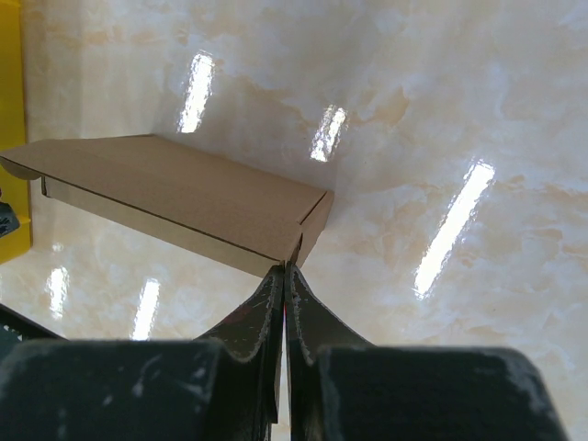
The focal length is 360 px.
(1) Laying a cloth over one half of the frame, left or right, which half leaves the part of the yellow plastic tray @ [15, 243] uncovered?
Solution: right
(2) In an unaltered print of this photo, which half, right or left, should you tell a friend to check for the part of the yellow plastic tray @ [15, 243]?
Solution: left
